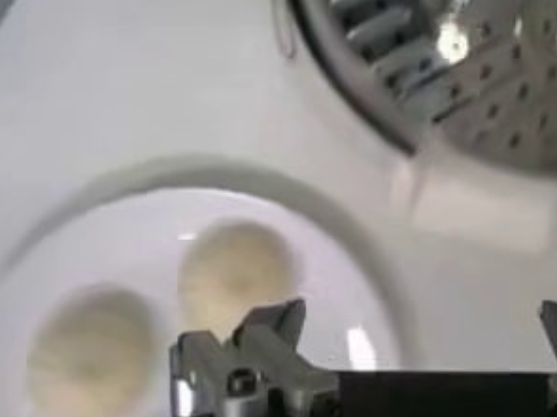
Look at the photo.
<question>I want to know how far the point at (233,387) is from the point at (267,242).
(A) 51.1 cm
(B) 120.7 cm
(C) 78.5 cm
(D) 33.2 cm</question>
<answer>D</answer>
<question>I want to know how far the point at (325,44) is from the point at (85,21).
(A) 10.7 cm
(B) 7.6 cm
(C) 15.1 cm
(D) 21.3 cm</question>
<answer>D</answer>
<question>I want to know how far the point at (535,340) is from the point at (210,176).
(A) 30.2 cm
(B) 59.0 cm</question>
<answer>A</answer>
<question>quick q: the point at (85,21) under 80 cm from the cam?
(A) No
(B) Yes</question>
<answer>B</answer>
